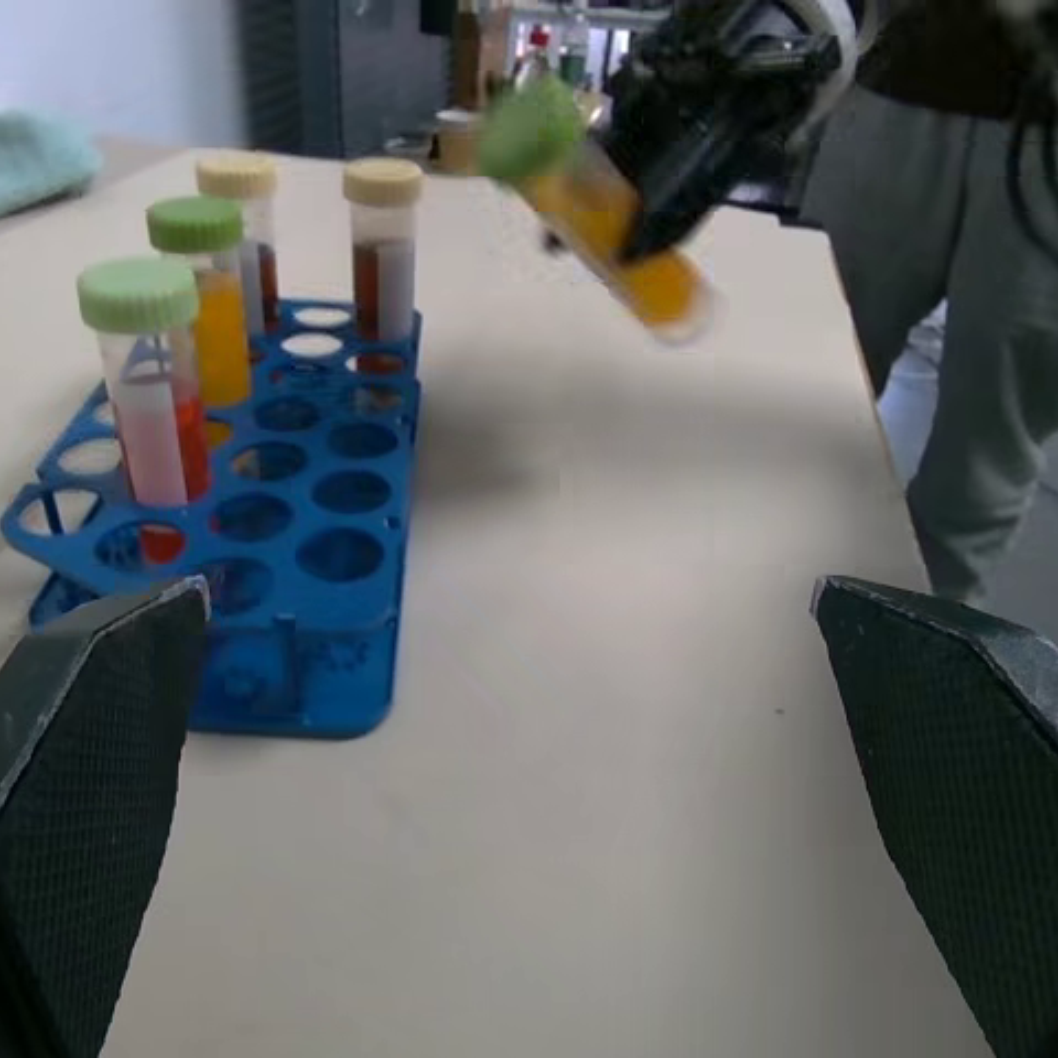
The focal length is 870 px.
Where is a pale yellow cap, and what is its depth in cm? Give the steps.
Location: (375, 181)
Opposite edges: (344, 182), (422, 182)
Span in pixels = 422 - 344 = 78 px
Real span ~ 3.2 cm
Distance = focal length * real span / span in pixels = 870 * 3.2 / 78 = 35.7 cm
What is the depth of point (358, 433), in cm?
33.7
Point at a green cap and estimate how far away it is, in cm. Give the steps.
Location: (139, 296)
Opposite edges: (80, 296), (197, 296)
Span in pixels = 197 - 80 = 117 px
Real span ~ 3.2 cm
Distance = focal length * real span / span in pixels = 870 * 3.2 / 117 = 23.8 cm
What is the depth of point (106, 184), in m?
0.754
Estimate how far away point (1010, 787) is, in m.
0.068
